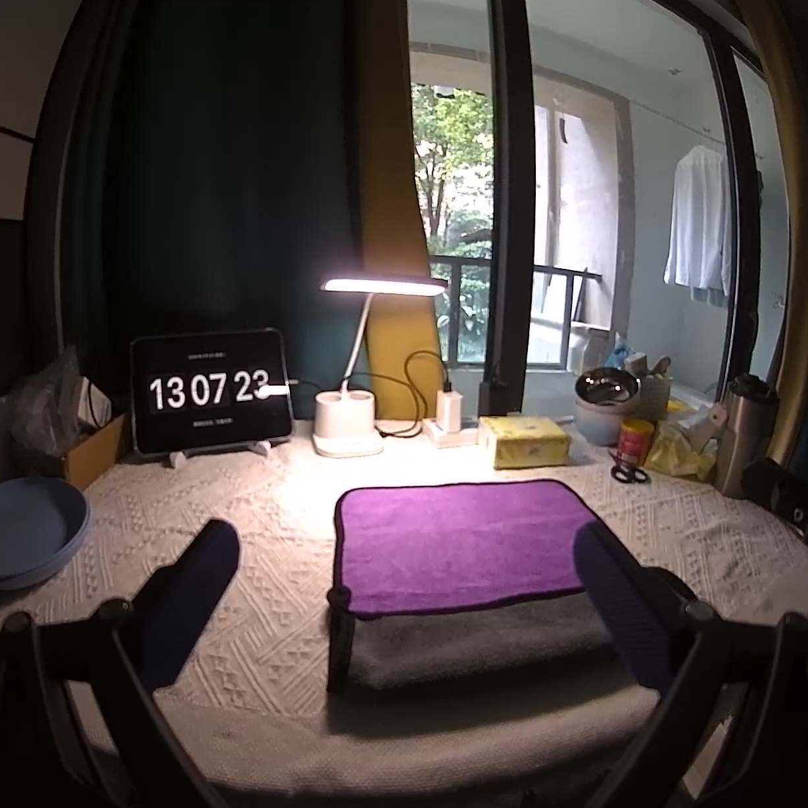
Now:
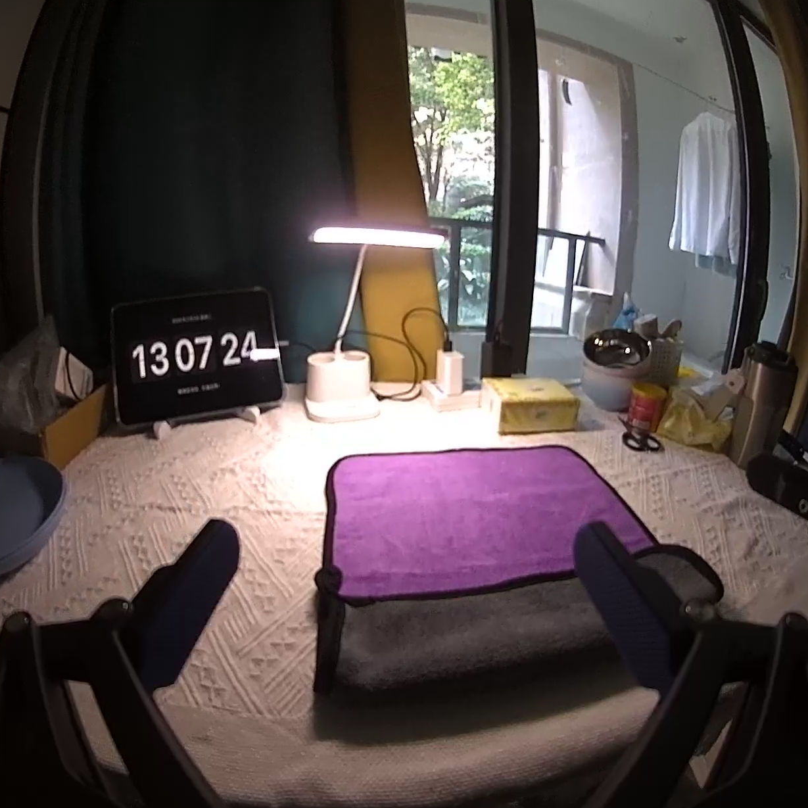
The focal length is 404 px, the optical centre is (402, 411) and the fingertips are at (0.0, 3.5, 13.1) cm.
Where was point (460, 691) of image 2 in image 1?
[457, 691]
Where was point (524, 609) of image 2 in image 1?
[515, 623]
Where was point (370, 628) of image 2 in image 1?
[377, 638]
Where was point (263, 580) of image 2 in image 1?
[280, 597]
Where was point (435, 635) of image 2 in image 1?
[435, 644]
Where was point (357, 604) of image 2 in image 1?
[365, 618]
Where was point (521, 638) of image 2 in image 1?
[511, 647]
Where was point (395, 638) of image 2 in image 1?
[400, 646]
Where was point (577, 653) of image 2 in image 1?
[561, 660]
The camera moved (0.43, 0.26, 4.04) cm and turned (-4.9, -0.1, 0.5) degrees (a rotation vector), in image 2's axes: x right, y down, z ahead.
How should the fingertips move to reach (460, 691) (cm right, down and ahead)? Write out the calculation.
Same point in image 1: (457, 691)
Lens distortion: too large to triangulate
Depth by eye ≈ 19.1 cm
Right of the camera ≈ 3.3 cm
Down from the camera ≈ 16.2 cm
From the fingertips = (right, down, depth) − fingertips = (3.3, 16.2, 19.1) − (0.0, 3.5, 13.1) = (3.3, 12.7, 6.0) cm
Is that point where the fingertips would close? no
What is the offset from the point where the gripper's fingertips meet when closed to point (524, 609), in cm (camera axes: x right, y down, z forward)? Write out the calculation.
Same point in image 1: (515, 623)
Lens distortion: too large to triangulate
Depth by eye ≈ 24.7 cm
Right of the camera ≈ 8.5 cm
Down from the camera ≈ 13.8 cm
From the fingertips = (right, down, depth) − fingertips = (8.5, 13.8, 24.7) − (0.0, 3.5, 13.1) = (8.5, 10.3, 11.6) cm
Is that point where the fingertips would close? no
